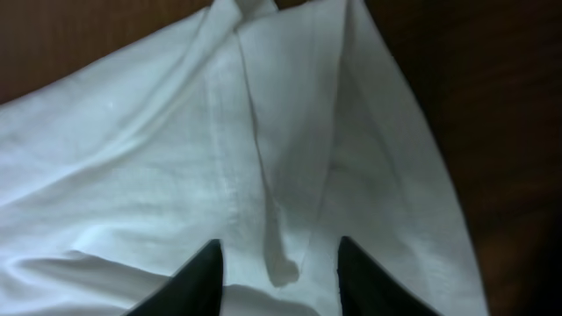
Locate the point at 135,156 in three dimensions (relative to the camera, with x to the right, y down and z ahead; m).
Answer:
(-0.076, 0.000, 0.150)

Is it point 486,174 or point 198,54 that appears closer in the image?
point 486,174

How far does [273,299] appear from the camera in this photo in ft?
0.453

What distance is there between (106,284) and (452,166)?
185 mm

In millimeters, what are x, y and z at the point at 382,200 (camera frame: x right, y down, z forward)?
(47, 20, 129)

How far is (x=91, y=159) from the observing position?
0.508 ft

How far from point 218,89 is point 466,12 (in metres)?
0.117

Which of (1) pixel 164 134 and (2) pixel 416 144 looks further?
(1) pixel 164 134

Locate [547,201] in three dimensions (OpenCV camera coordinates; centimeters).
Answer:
(11.2, 1.9, 11.8)

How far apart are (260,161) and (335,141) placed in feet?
0.121

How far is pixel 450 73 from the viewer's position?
12.4 cm

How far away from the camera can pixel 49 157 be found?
6.28 inches

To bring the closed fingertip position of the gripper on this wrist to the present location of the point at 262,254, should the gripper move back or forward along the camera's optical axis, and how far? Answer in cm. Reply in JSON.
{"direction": "forward", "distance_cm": 4.4}

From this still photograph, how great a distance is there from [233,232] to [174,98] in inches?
2.93

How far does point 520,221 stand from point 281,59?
0.127 metres

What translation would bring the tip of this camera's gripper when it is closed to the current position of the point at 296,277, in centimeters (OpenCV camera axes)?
(0.9, 2.3, 4.1)

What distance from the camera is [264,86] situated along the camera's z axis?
139mm

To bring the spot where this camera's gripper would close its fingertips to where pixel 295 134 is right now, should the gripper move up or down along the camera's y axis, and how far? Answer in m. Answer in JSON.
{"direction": "up", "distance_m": 0.045}

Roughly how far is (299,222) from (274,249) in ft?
0.061

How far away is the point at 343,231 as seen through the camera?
0.434ft

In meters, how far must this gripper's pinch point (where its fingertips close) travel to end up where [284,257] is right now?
0.045

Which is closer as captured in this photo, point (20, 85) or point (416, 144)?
point (416, 144)

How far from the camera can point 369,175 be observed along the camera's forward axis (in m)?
0.130

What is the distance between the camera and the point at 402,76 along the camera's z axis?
0.128m

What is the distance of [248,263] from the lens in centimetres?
14.0
